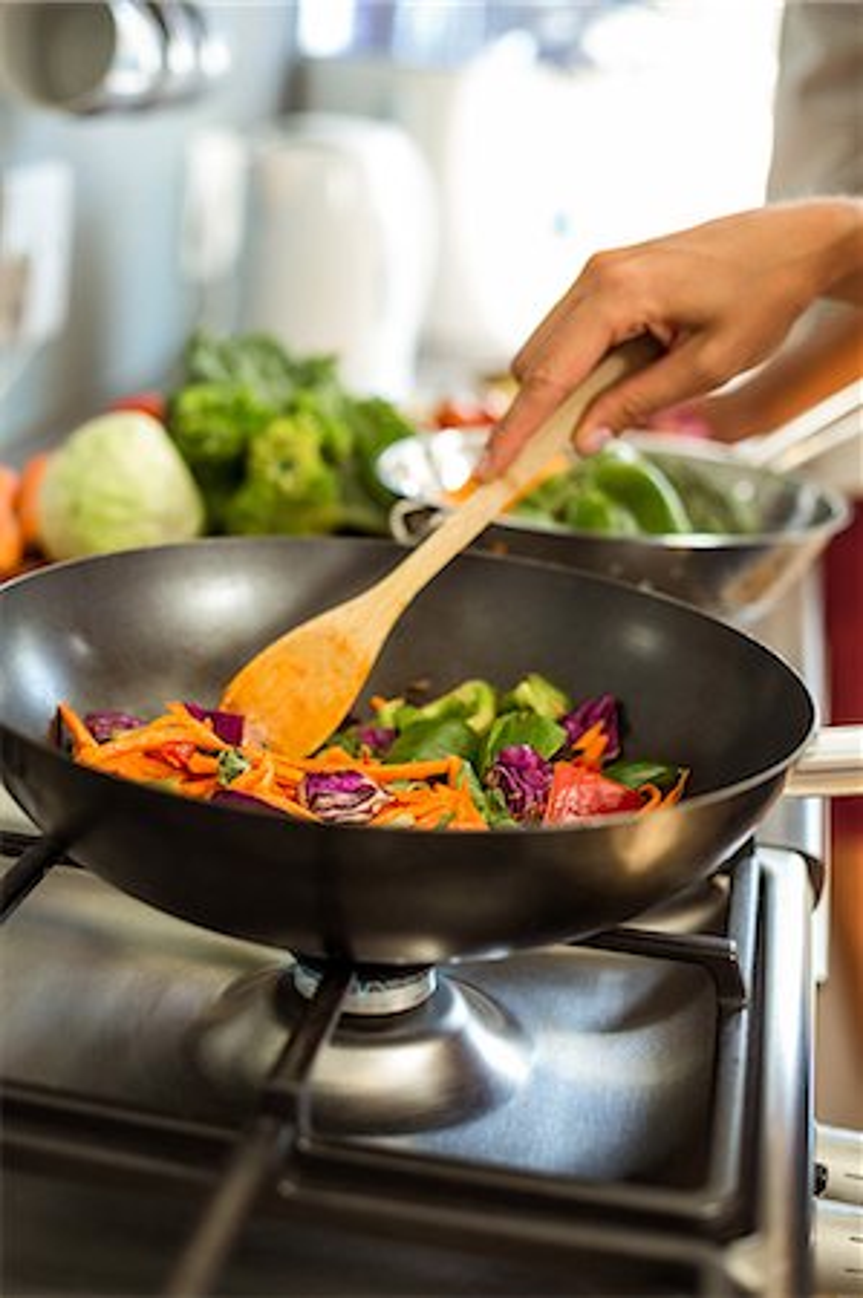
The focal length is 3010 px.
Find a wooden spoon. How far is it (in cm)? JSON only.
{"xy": [365, 621], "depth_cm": 125.3}
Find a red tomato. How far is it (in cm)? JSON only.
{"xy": [584, 794], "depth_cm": 120.1}
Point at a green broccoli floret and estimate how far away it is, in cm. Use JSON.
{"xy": [287, 483], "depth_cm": 161.1}
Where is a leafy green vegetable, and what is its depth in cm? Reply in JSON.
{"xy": [281, 439], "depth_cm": 162.2}
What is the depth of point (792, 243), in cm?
134.1
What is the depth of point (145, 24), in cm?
167.6
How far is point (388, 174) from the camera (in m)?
2.12
